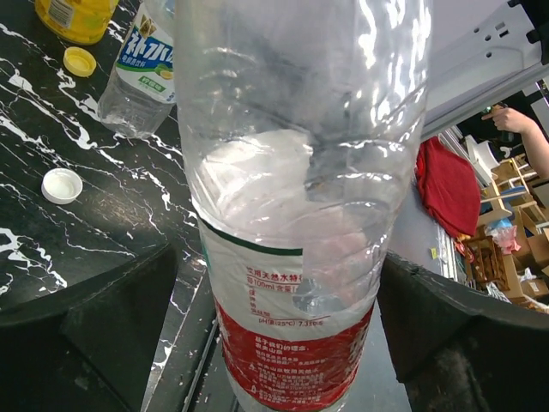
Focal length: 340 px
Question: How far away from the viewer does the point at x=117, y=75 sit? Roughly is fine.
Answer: Seen from the camera, the point at x=117, y=75 lies at a depth of 31 cm.

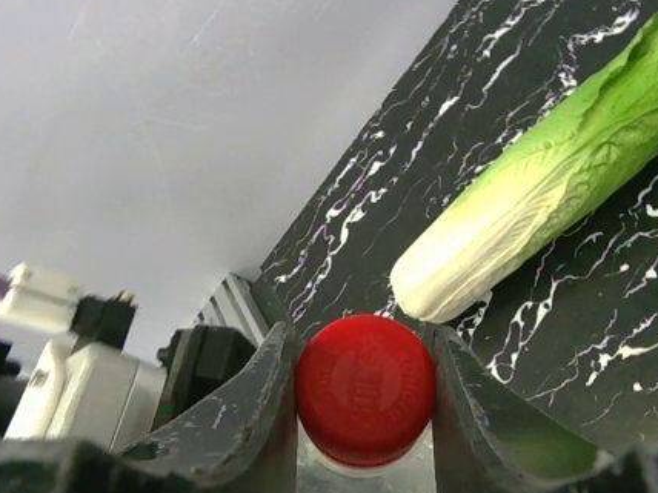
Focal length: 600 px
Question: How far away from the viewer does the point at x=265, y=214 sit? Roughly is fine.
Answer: Seen from the camera, the point at x=265, y=214 lies at a depth of 82 cm.

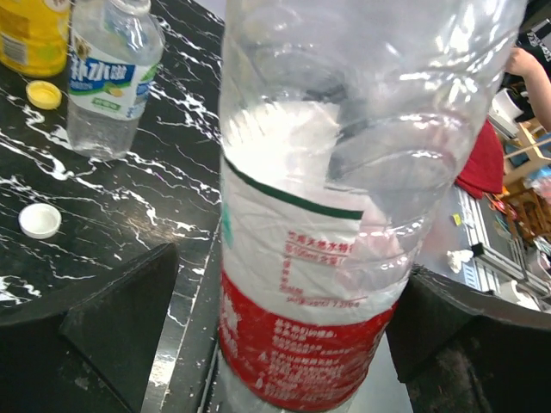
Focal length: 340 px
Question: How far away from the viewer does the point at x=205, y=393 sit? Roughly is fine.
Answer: Seen from the camera, the point at x=205, y=393 lies at a depth of 33 cm.

